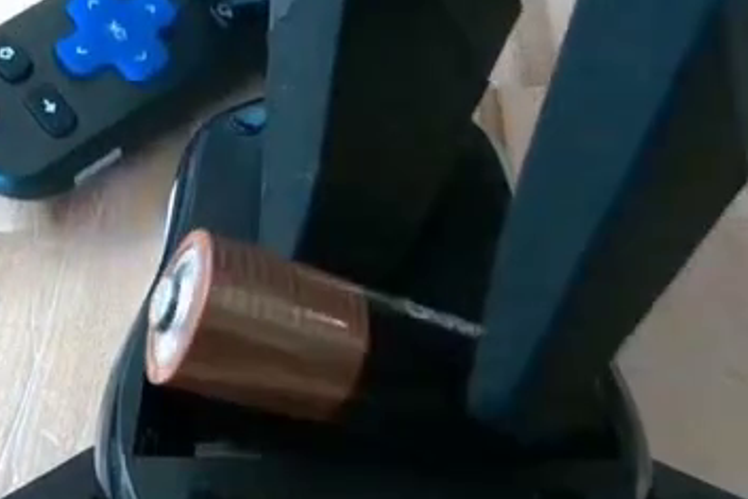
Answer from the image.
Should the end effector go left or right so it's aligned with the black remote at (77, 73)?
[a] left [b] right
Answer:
[a] left
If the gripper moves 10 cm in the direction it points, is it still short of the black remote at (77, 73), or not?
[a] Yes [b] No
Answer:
[b] No
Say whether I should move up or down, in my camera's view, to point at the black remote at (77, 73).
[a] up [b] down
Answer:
[a] up
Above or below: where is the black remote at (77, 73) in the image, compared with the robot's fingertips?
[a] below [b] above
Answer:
[b] above
